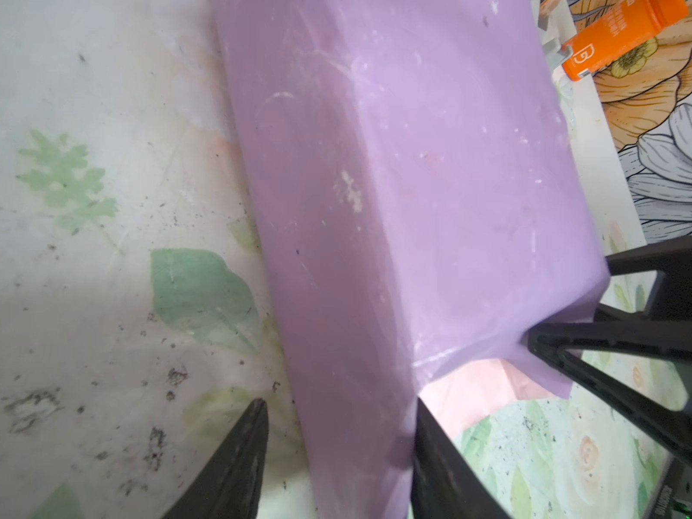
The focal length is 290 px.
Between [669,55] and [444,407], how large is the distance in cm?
64.5

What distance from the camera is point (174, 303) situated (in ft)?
0.359

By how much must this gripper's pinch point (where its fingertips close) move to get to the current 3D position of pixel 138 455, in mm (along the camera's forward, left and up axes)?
(1, 66, -13)

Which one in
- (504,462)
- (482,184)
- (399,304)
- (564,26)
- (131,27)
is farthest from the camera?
(564,26)

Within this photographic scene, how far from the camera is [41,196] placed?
94 millimetres

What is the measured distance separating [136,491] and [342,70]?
13.6 cm

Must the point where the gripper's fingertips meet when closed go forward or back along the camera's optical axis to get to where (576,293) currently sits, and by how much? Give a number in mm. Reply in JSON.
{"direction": "forward", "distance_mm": 36}

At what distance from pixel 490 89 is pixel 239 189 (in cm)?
10.9

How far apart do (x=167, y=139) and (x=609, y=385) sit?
0.224 metres

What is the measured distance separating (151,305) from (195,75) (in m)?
0.097

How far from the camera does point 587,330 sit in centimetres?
13.9

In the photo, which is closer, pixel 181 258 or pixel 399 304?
pixel 399 304

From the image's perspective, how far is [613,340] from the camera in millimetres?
134

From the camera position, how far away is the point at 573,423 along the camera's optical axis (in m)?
0.247

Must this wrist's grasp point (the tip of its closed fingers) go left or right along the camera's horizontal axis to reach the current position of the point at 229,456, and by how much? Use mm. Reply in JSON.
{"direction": "left", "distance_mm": 24}

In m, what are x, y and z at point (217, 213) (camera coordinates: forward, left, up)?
(0.123, 0.055, 0.019)

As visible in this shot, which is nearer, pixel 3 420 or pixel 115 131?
pixel 3 420

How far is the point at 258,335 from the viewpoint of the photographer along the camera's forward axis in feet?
0.407

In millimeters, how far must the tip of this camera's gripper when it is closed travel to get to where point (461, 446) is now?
121

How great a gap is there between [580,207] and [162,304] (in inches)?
7.18

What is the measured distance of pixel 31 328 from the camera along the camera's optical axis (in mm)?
88

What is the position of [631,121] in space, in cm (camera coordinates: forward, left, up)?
(50.1, -48.2, 21.9)

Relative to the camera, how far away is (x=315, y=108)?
0.256ft

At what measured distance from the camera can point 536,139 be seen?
0.124 m

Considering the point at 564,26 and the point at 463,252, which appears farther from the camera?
the point at 564,26

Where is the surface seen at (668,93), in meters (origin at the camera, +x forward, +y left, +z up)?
(0.463, -0.504, 0.243)

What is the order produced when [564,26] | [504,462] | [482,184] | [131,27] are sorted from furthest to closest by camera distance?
[564,26], [504,462], [131,27], [482,184]
